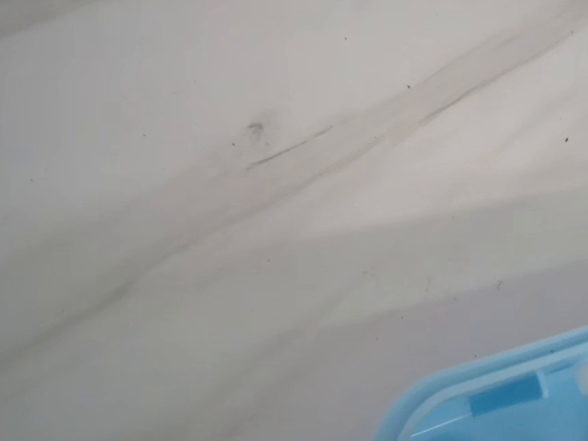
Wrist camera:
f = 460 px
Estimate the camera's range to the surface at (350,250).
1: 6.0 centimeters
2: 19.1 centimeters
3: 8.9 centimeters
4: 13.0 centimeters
2
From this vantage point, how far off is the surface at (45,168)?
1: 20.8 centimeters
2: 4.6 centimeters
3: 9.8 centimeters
1
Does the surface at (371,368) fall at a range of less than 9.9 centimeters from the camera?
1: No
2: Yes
1
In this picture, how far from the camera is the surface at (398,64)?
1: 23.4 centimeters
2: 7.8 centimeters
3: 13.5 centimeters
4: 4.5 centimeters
1
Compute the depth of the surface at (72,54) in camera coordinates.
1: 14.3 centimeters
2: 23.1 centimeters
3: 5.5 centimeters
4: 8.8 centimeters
2
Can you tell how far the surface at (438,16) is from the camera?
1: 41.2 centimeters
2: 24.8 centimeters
2
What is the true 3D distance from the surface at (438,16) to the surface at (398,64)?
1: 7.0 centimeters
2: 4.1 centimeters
2
